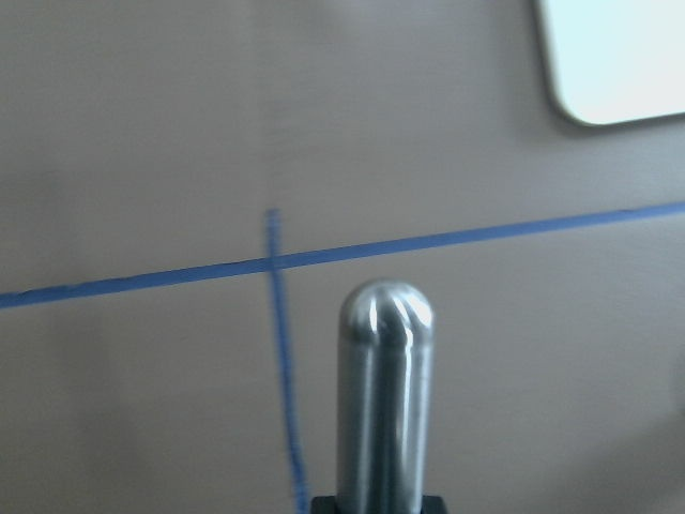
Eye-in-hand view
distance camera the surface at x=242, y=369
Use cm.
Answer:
Close to 33.1 centimeters.
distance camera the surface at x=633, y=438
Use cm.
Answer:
Close to 38.5 centimeters.
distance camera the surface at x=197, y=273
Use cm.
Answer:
Close to 32.6 centimeters.
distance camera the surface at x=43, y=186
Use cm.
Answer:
Close to 30.9 centimeters.
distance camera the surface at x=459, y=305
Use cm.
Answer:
Close to 35.8 centimeters.
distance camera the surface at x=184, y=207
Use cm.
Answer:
Close to 32.5 centimeters.
